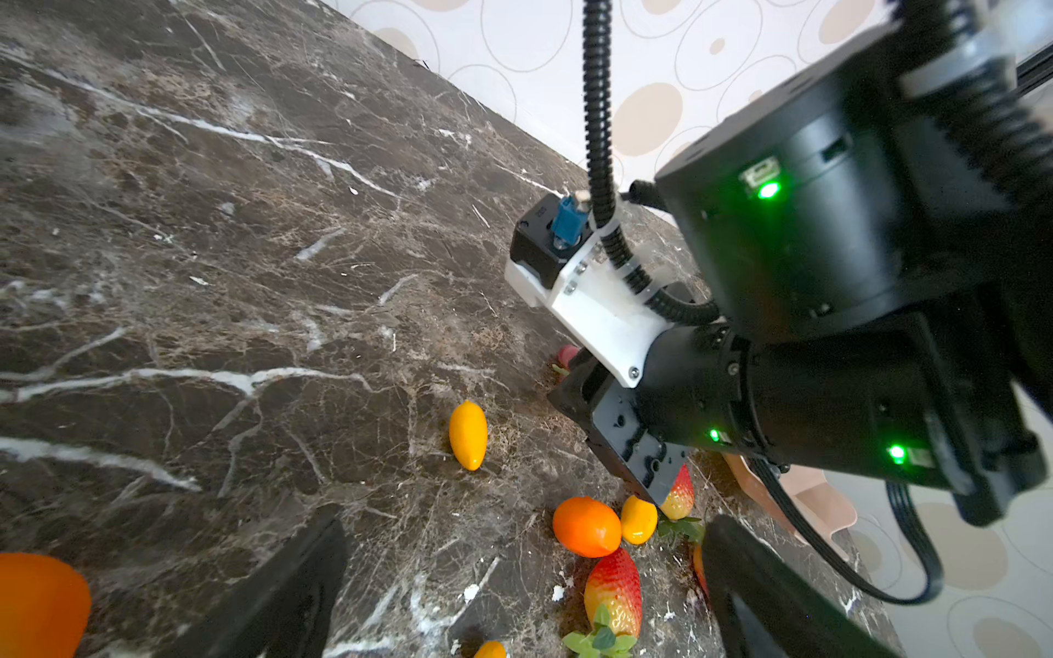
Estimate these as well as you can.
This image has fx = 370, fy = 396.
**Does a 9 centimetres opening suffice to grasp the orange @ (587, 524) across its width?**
yes

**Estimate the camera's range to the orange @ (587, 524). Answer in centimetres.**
23.1 centimetres

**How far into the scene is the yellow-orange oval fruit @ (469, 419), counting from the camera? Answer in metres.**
0.228 metres

